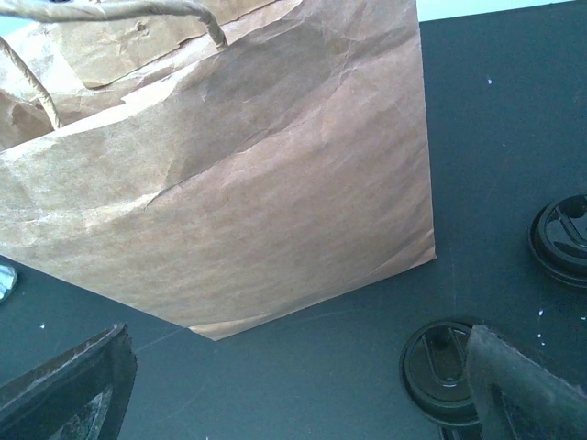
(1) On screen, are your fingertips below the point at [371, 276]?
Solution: Yes
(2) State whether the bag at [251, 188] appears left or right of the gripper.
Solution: Left
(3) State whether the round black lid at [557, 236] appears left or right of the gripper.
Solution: Right
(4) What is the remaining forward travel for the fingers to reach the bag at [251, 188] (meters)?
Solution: 0.108 m
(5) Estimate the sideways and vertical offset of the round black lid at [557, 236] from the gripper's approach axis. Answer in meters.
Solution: Right 0.225 m, down 0.074 m
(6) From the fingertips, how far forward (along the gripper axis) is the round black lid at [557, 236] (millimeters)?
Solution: 204 mm
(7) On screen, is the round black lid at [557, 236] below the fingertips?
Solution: No
